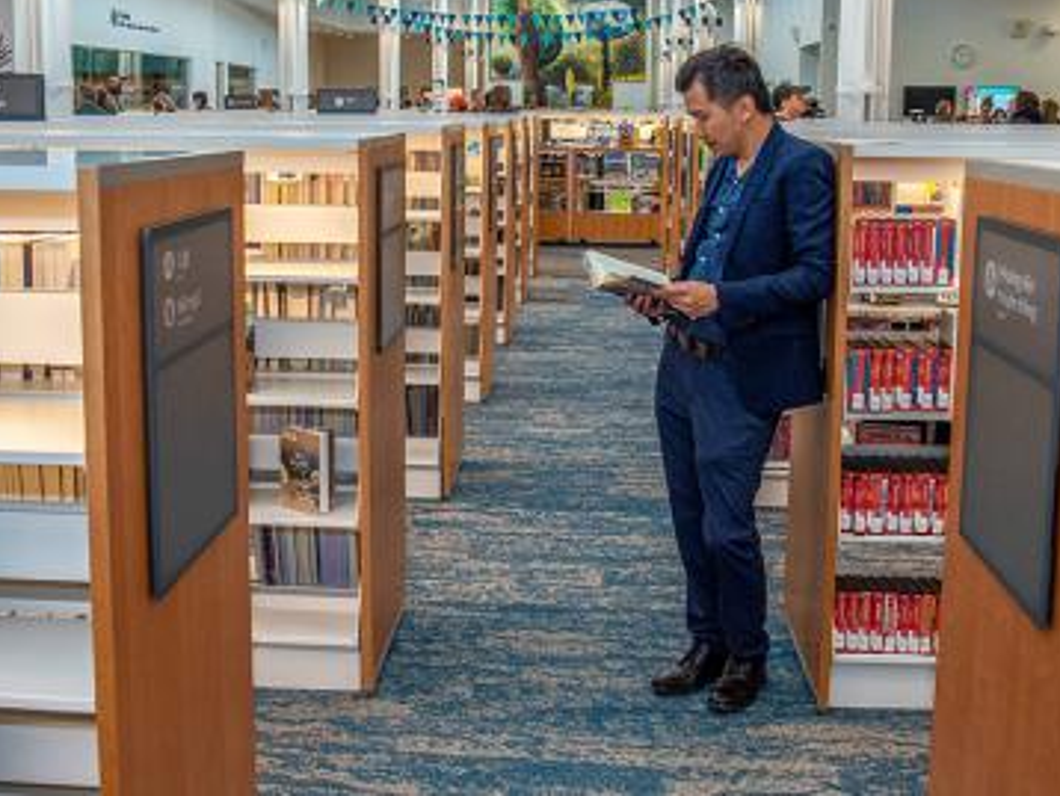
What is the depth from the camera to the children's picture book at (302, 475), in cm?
411.3
